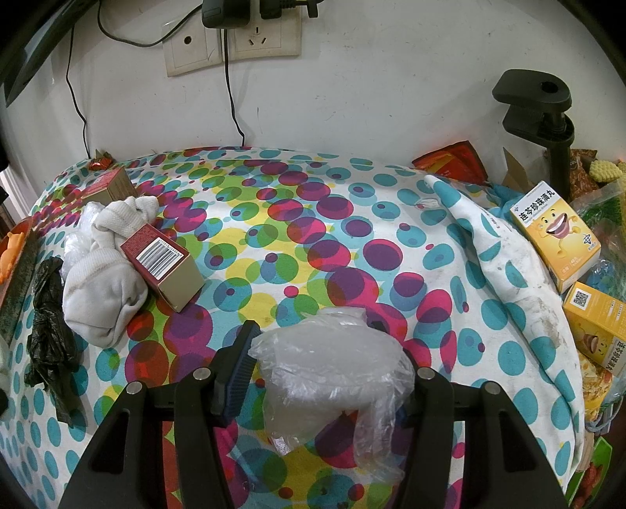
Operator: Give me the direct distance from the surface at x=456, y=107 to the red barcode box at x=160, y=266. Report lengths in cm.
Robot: 29.5 cm.
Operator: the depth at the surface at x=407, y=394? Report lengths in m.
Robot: 0.073 m.
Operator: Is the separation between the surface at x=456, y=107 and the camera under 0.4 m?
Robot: Yes.
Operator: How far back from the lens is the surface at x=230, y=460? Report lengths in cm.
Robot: 8.2 cm.
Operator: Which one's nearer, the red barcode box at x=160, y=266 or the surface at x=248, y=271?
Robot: The red barcode box at x=160, y=266.
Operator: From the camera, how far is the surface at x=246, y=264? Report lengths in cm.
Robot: 15.6 cm.
